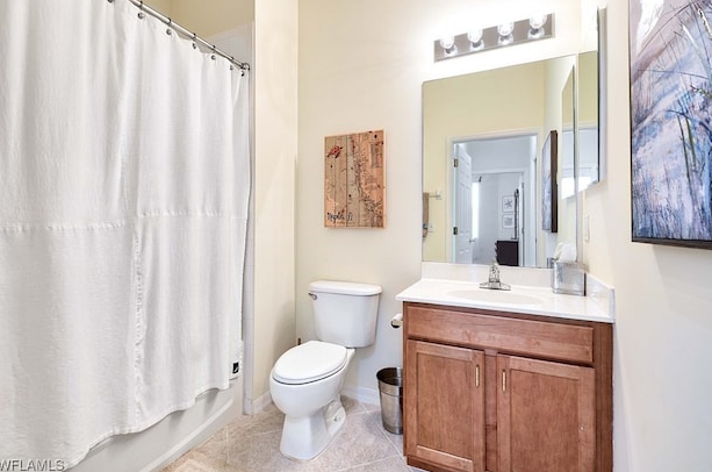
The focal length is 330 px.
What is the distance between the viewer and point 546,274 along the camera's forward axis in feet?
5.82

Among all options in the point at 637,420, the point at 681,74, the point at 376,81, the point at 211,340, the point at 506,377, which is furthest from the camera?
the point at 376,81

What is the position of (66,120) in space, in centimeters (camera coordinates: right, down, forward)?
(-102, -41, 115)

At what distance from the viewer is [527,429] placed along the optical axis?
52.2 inches

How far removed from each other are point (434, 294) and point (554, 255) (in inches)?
28.1

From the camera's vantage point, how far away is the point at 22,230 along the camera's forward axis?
1076mm

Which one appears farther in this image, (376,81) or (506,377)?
(376,81)

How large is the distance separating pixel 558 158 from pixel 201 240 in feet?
6.24

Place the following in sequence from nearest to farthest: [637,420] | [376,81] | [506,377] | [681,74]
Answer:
[681,74], [637,420], [506,377], [376,81]

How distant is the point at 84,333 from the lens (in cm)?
120

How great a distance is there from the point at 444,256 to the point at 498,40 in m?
1.26

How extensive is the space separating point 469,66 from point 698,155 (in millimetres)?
1556

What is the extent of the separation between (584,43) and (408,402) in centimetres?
189

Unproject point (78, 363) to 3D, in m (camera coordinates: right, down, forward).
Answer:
(-0.99, 0.45, 1.18)

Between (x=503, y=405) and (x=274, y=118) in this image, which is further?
(x=274, y=118)

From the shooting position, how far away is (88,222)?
1.23m

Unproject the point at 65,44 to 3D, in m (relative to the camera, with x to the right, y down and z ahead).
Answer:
(-1.02, -0.67, 1.15)

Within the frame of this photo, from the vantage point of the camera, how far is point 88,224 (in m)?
1.23

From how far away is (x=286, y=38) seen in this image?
226 centimetres

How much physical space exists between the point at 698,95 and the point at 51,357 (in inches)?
73.9

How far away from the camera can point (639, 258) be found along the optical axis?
3.06 feet

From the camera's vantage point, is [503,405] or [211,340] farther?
[211,340]

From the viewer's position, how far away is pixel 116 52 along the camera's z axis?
1.32 metres
